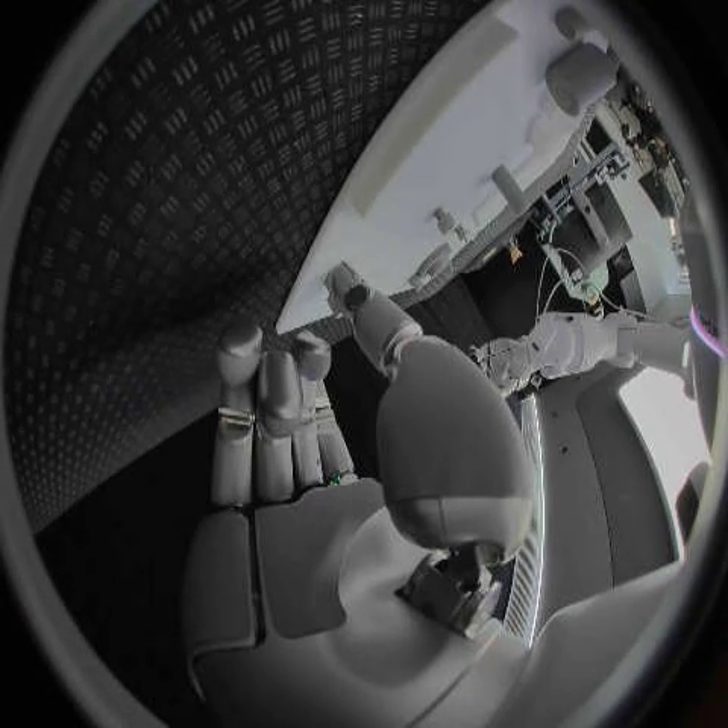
Depth ordering question: the spot at column 308, row 207 in front of the spot at column 190, row 258 relative to the camera?
no
What distance is there between the spot at column 302, row 229 and the spot at column 252, row 176 in inches? Just the number.
1.7
Which one is more in the foreground, the spot at column 179, row 382 or the spot at column 219, row 213?
spot at column 219, row 213
I'd like the distance from the camera to the spot at column 302, row 229. (Unit: inches) Just the number.
4.0
What depth would a depth sensor at the camera report for the spot at column 217, row 267 in inches? Just the number.
3.2
How far is the spot at column 252, row 176 from where the picture was taken in inches? Just the number.
2.3
Give an estimate of the distance between the spot at column 308, row 207 and the spot at column 190, row 258. (Unit: inches) Just the number.
2.3
